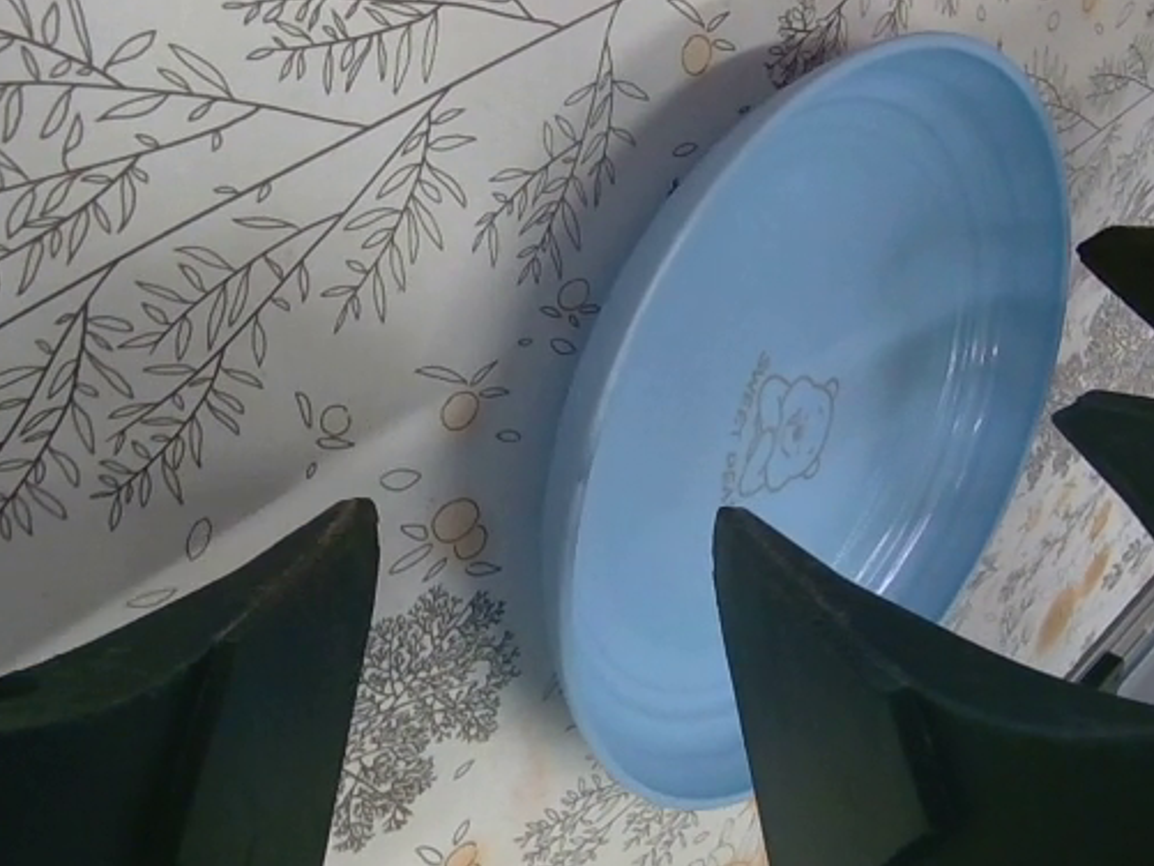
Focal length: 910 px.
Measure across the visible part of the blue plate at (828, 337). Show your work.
True span ≈ 18.3 cm
Edge pixels: (613, 770), (991, 51)
Span in pixels = sqrt((991 - 613)^2 + (770 - 51)^2) = 812 px
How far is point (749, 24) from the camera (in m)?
0.192
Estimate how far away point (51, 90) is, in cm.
11.8
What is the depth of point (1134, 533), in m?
0.508
